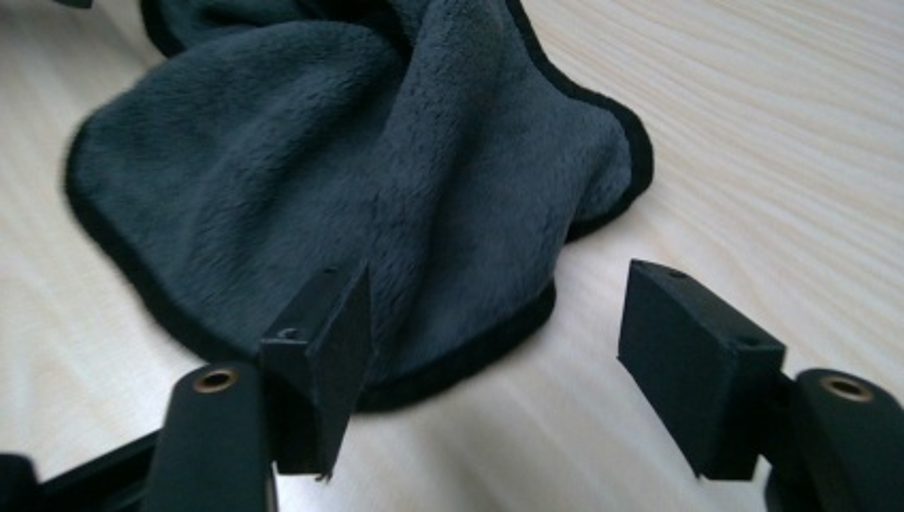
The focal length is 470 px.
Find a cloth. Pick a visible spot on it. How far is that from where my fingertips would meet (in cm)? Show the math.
Where the fingertips would meet: pixel (488, 282), depth ≈ 11.2 cm
Cloth: pixel (344, 131), depth ≈ 18.0 cm
Forward = object depth − fingertip depth = 18.0 − 11.2 = 6.8 cm
Right of the fingertips ≈ -5.0 cm
Down from the fingertips ≈ -5.5 cm
Distance = √(forward² + right² + down²) = √(6.8² + (-5.0)² + (-5.5)²) = 10.1 cm
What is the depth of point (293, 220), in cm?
16.5
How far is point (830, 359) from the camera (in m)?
0.140
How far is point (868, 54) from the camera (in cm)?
22.0
